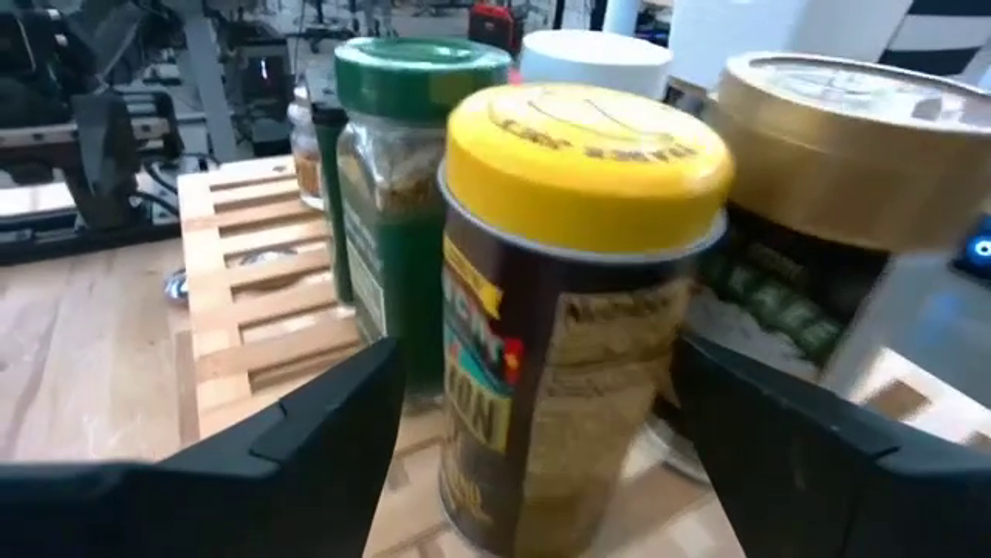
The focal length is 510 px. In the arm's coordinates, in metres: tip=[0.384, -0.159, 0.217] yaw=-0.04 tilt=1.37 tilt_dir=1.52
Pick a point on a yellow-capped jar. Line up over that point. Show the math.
Yellow-capped jar: pixel (576, 312)
Spot straight below the gripper: (543, 364)
Error right in the picture ≈ 0.001 m
Error up in the picture ≈ -0.017 m (measured in the arm's xy plane; from this camera angle, the point appears above the landing spot)
Picture right, in the arm's axes = (cos(yaw), sin(yaw)) = (cos(-0.04), sin(-0.04)) = (0.999, -0.040)
Picture up, in the arm's axes = (-sin(yaw), cos(yaw)) = (0.040, 0.999)
Move = error right * picture right + error up * picture up = 0.001 * (0.999, -0.040) + (-0.017) * (0.040, 0.999) = (0.000, -0.017) m
Goal = tip + move = (0.384, -0.159) + (0.000, -0.017) = (0.384, -0.176) m
Length of the move = sqrt(0.000^2 + (-0.017)^2) = 0.017 m
Lined up to begin with (within 0.02 m)? 0.017 < 0.02, so yes
